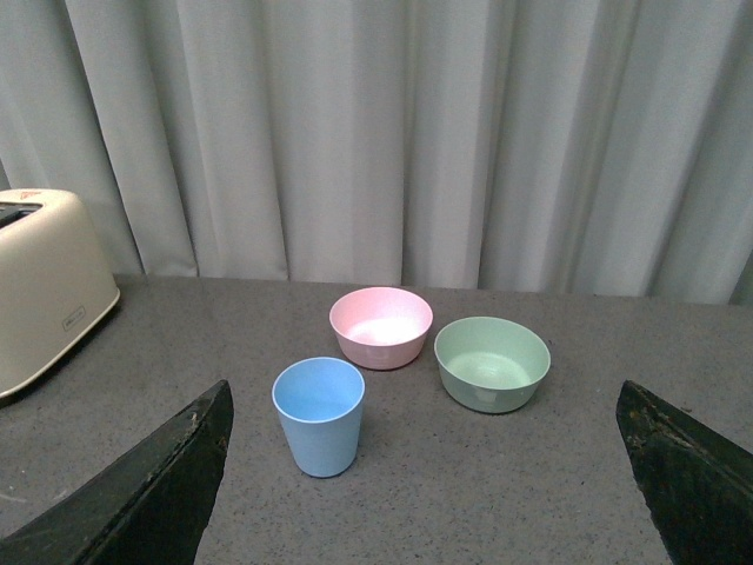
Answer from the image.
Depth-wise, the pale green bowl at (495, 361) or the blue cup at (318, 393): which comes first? The blue cup.
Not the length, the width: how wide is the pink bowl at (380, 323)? Roughly 11.5 cm.
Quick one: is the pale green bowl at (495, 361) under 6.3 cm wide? No.
